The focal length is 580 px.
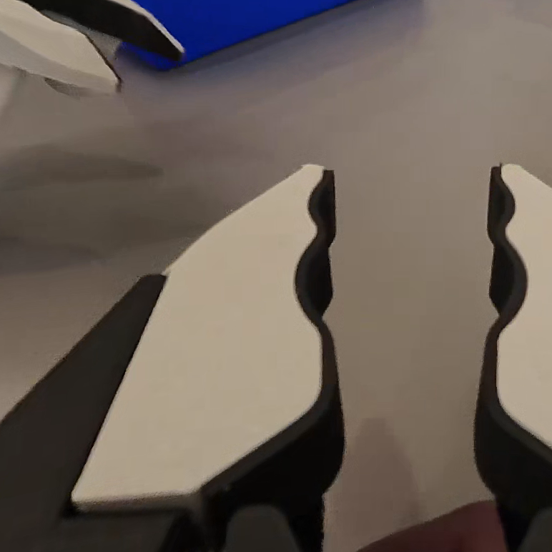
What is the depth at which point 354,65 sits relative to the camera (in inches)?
15.55

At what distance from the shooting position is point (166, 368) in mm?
84

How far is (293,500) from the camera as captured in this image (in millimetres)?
78

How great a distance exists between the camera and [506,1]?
0.430 m

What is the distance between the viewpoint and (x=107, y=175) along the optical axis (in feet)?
1.152

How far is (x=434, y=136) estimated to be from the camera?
1.032 feet
